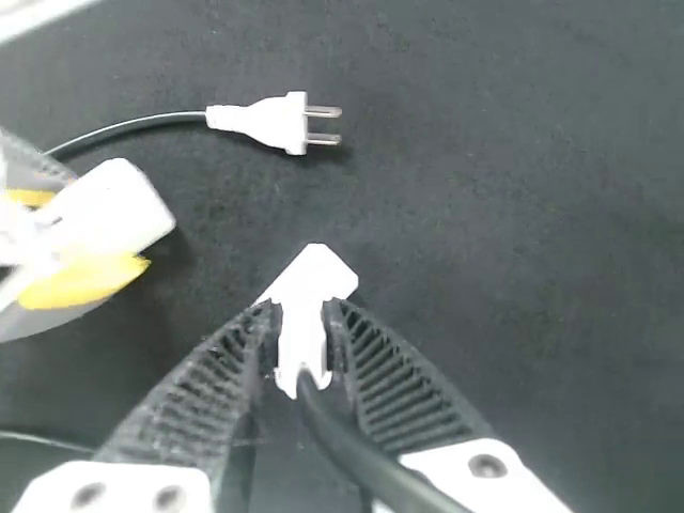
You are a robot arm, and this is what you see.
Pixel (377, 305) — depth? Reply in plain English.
Somewhere near 19 cm.
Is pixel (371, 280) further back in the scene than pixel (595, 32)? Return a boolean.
false
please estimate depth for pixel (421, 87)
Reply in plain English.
Maybe 22 cm.
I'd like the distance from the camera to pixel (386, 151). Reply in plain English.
21 cm, roughly.
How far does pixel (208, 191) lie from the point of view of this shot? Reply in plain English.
Estimated at 20 cm.
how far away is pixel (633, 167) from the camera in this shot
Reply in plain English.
It's roughly 21 cm from the lens.
